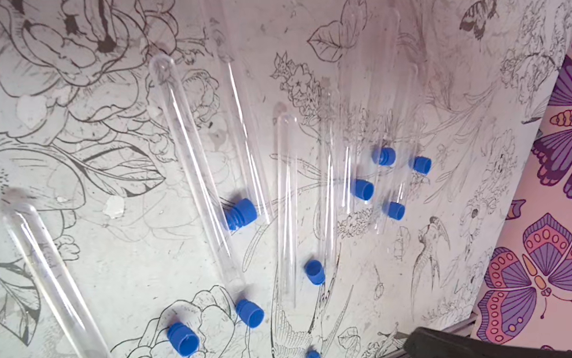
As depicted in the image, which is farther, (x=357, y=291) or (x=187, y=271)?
(x=357, y=291)

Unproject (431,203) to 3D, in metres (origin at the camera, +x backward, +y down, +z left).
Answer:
(-0.474, 0.030, -0.179)

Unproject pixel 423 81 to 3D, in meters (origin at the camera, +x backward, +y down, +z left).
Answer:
(-0.383, -0.085, -0.132)

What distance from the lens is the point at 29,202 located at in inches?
7.27

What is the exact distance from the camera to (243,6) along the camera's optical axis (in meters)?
0.239

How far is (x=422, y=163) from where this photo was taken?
39.4 cm

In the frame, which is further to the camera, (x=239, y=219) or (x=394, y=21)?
(x=394, y=21)

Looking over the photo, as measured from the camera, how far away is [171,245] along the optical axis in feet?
0.792

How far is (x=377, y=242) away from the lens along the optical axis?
0.412 meters

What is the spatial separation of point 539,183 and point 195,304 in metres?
0.689

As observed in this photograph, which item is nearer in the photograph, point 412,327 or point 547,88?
point 412,327

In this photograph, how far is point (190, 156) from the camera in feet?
0.748

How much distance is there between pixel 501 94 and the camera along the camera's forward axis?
20.80 inches

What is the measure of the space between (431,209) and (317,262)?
0.213 metres

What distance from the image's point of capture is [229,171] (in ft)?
0.848

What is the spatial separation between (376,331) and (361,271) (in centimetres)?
10.9

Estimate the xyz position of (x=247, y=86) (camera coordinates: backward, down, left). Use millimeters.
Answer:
(-253, -53, 24)

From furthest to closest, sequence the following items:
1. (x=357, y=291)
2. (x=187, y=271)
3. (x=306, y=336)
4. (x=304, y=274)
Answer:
1. (x=357, y=291)
2. (x=306, y=336)
3. (x=304, y=274)
4. (x=187, y=271)

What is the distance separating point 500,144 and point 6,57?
0.598 meters

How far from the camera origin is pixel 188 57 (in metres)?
0.223

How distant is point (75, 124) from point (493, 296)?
30.85 inches

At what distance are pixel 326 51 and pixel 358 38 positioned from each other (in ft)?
0.117

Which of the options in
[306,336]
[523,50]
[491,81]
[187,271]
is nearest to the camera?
[187,271]
